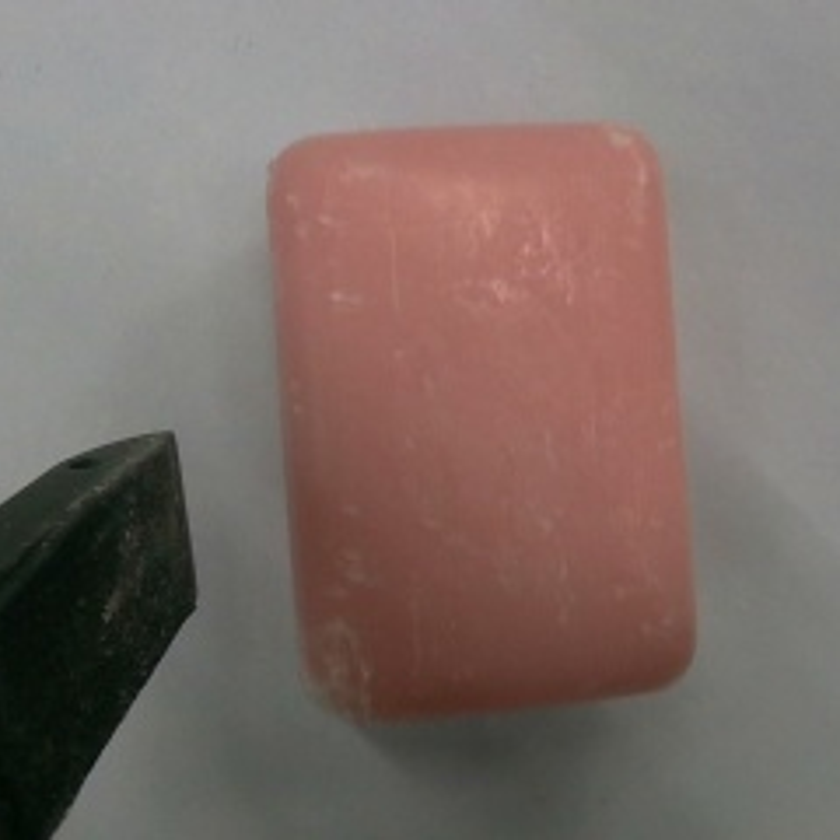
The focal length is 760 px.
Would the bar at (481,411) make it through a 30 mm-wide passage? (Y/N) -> N.
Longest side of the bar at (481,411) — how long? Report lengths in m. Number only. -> 0.072
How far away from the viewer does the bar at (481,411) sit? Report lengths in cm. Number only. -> 9.3
